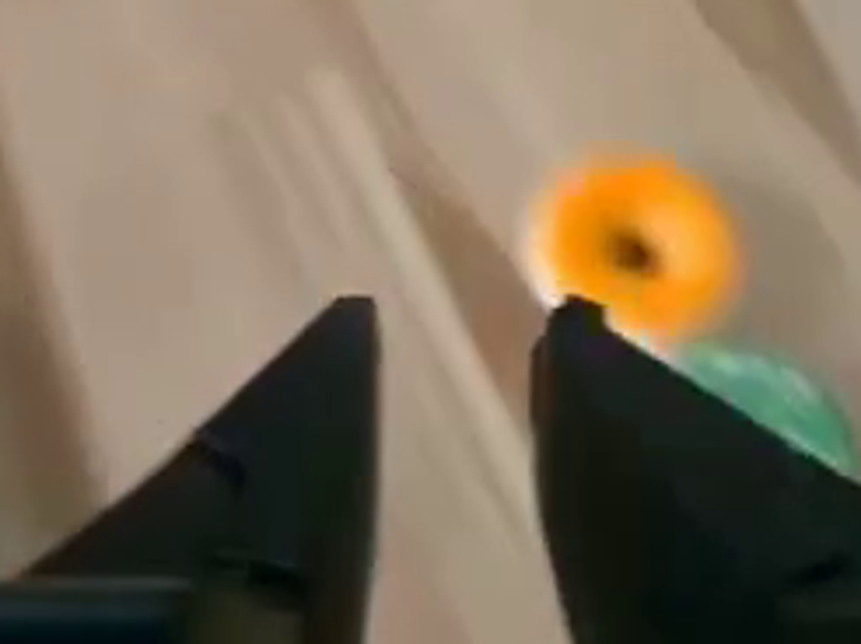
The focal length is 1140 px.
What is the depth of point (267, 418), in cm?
7.8
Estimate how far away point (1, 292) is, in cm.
27.5
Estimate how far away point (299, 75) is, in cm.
30.1
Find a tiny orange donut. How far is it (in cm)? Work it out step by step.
Location: (635, 246)
Edges: (542, 201), (736, 289)
Apparent size = sqrt((736 - 542)**2 + (289 - 201)**2) = 213 px
Actual size ~ 4.7 cm
Depth = focal length * actual size / apparent size = 1140 * 4.7 / 213 = 25.2 cm
